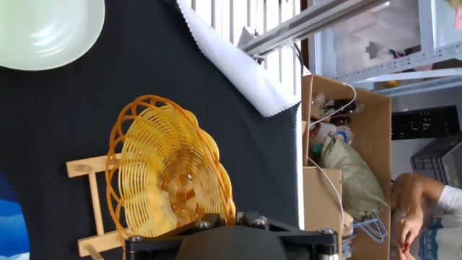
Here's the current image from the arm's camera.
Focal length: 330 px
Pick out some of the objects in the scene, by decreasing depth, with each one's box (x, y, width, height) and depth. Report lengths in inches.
1. black plastic crate: [411, 133, 51, 55]; 91.9 in
2. metal shelf: [375, 76, 87, 21]; 73.1 in
3. cardboard box: [302, 75, 89, 185]; 72.9 in
4. green fabric bag: [320, 134, 68, 87]; 62.8 in
5. metal shelf: [355, 68, 107, 16]; 62.7 in
6. cardboard box: [303, 167, 39, 66]; 52.1 in
7. metal shelf: [334, 41, 128, 42]; 50.5 in
8. wooden rack: [66, 155, 55, 105]; 17.5 in

